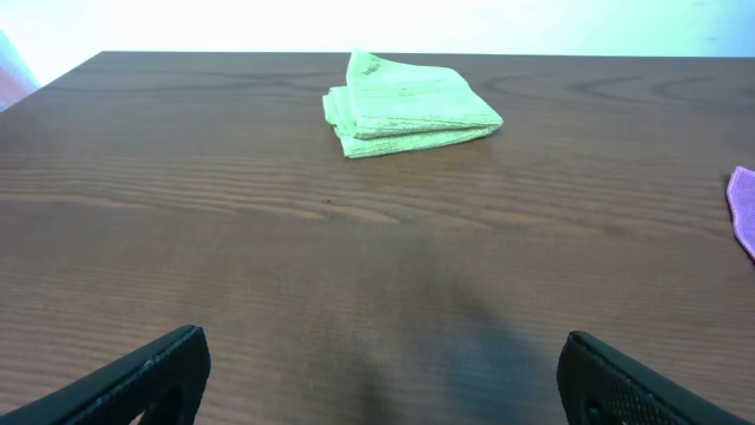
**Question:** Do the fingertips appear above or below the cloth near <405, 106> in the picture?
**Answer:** Below.

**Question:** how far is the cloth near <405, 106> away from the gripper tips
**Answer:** 31.5 centimetres.

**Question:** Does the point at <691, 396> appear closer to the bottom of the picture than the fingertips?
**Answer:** Yes.

